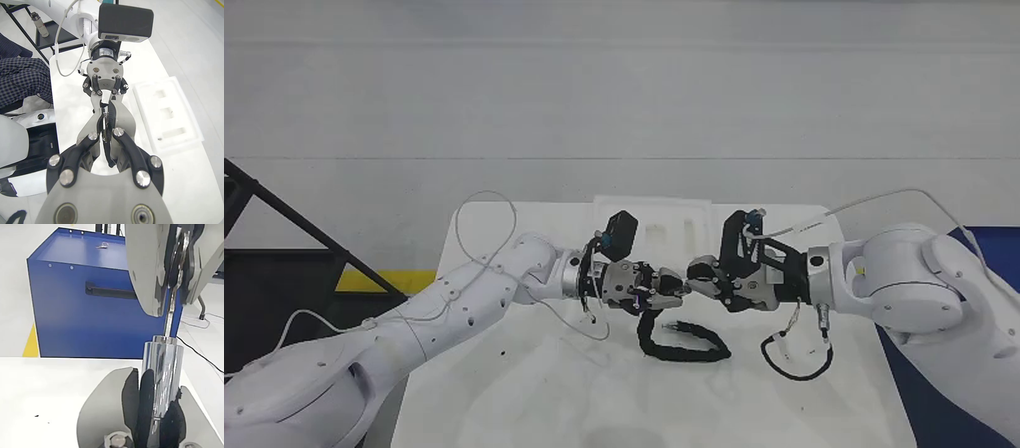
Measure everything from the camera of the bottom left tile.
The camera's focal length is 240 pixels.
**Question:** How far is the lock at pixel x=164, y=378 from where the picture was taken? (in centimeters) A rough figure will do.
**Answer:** 11 cm

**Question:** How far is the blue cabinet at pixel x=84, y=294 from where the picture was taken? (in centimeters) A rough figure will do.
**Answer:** 67 cm

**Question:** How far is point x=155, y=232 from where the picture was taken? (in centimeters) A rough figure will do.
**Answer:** 10 cm

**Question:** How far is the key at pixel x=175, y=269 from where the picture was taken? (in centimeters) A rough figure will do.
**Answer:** 10 cm

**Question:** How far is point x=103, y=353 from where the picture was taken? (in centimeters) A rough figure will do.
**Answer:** 74 cm

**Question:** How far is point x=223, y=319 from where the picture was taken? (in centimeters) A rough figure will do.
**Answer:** 272 cm

